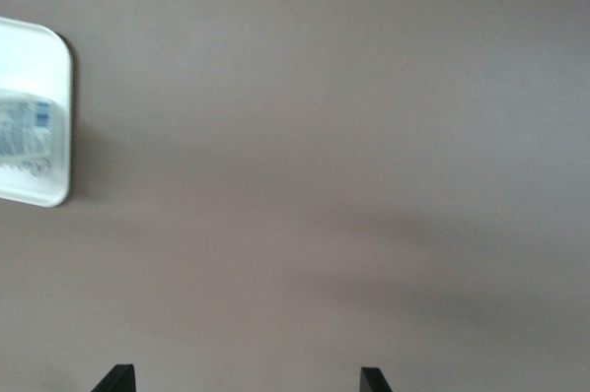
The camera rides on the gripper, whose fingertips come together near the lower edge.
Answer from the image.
end effector to the milk at <3, 129> axial (cm) = 27.4
offset from gripper axis to the milk at <3, 129> (cm) = left: 28.8 / up: 14.9
